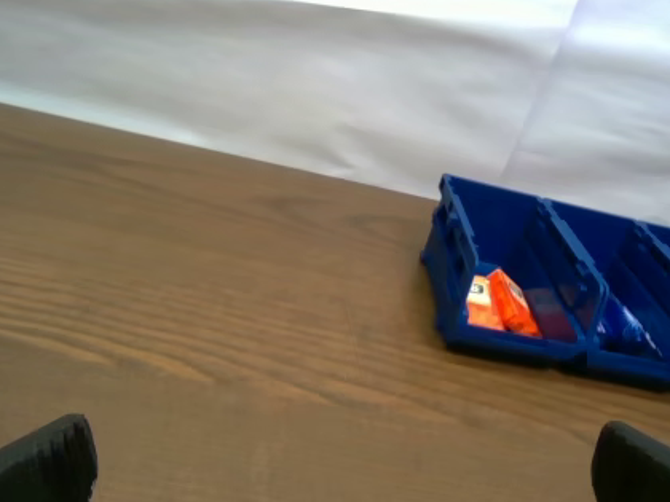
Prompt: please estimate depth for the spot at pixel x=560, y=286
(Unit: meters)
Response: 0.407 m.

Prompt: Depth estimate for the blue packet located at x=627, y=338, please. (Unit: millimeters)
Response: 391 mm.

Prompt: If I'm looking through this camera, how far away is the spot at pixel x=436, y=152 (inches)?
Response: 23.2 in.

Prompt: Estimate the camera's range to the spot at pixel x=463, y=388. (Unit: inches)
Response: 14.3 in.

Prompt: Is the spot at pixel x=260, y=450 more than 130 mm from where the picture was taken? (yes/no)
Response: Yes.

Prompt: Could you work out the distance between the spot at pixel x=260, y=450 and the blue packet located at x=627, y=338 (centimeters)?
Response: 28.9 cm.

